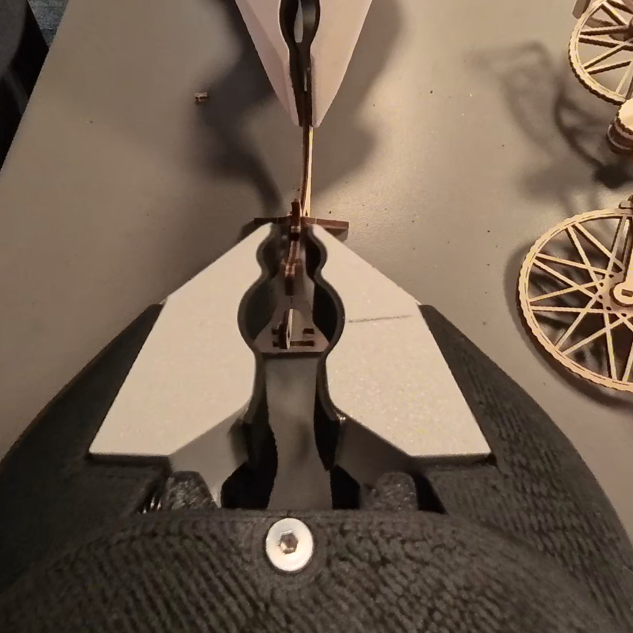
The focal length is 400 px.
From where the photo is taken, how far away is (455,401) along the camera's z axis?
0.253 feet

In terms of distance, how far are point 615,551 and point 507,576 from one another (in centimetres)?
1.8

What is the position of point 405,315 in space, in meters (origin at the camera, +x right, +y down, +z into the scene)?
(0.020, -0.001, 0.095)

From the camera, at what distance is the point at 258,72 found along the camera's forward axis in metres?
0.19

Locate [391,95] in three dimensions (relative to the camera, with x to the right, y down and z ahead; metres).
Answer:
(0.037, -0.111, 0.189)

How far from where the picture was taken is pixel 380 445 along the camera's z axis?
2.76 inches

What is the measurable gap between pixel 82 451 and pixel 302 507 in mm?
92

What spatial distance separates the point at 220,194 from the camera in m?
0.17

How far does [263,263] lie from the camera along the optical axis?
0.365ft

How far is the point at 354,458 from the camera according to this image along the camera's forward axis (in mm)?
76

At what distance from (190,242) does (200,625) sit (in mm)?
144

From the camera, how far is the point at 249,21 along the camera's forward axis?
0.14 meters

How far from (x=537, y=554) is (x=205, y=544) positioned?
0.04 metres

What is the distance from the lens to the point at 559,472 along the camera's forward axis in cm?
6.8

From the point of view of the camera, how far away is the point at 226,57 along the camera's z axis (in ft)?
0.65

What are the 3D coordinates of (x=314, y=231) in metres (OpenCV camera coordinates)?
(-0.001, -0.028, 0.124)
